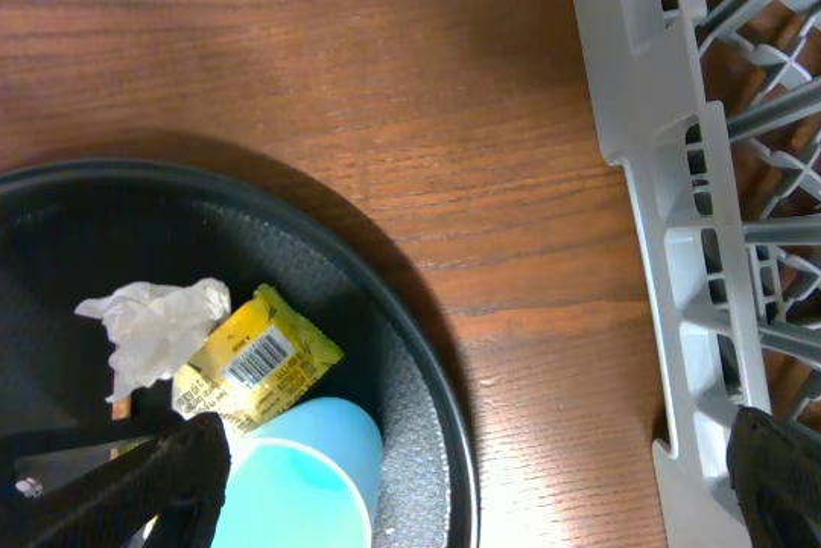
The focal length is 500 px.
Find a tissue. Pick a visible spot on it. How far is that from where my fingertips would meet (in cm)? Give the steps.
Where the fingertips would meet: at (476, 453), depth: about 9.5 cm
Tissue: at (158, 318), depth: about 22.7 cm
Ahead = object depth - fingertip depth = 22.7 - 9.5 = 13.2 cm
Right of the fingertips: about -14.7 cm
Down from the fingertips: about -1.3 cm
Total distance = sqrt(ahead^2 + right^2 + down^2) = sqrt(13.2^2 + (-14.7)^2 + (-1.3)^2) = 19.8 cm
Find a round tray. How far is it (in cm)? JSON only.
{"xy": [108, 223], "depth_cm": 26.0}
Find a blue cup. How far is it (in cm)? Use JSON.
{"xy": [304, 478], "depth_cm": 26.3}
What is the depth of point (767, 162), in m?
0.25
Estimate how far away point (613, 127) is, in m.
0.24
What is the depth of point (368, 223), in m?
0.27
